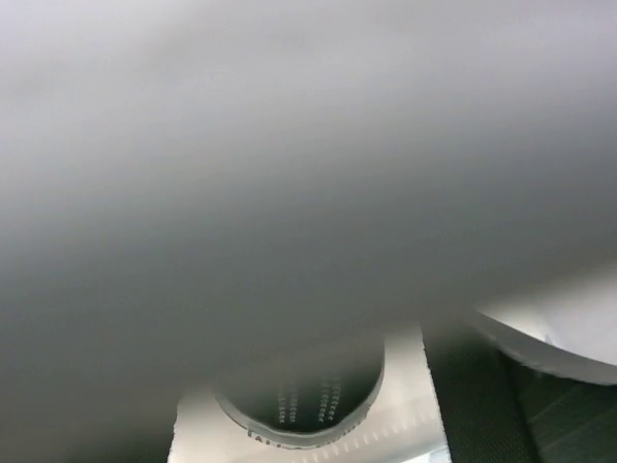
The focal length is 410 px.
> How far does the spot at pixel (560, 383) sit from the spot at pixel (556, 460) (millimetres)?
13 millimeters.
> Depth to the spot at pixel (480, 426), please.
A. 174 millimeters
B. 87 millimeters
B
> At what distance from the camera does the spot at pixel (473, 407) appear?
A. 91 millimeters
B. 191 millimeters
A
> Depth reading at the spot at pixel (504, 425)?
A. 76 millimeters
B. 43 millimeters
A
